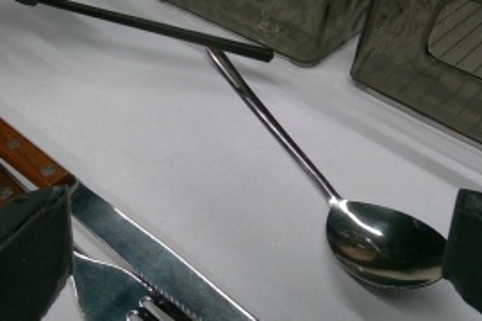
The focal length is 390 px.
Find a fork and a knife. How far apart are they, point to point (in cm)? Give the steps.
Fork: pixel (122, 304), depth ~ 13.7 cm
Knife: pixel (163, 270), depth ~ 14.6 cm
Offset in the image plane ~ 1.7 cm
Depth offset = 14.6 - 13.7 = 0.9 cm
Straight-line distance = sqrt(offset in the image plane**2 + depth offset**2) = sqrt(1.7**2 + 0.9**2) = 1.9 cm
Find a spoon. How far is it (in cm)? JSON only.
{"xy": [386, 246], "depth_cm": 14.0}
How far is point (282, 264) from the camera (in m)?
0.147
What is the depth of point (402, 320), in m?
0.131
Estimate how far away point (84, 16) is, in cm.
28.5
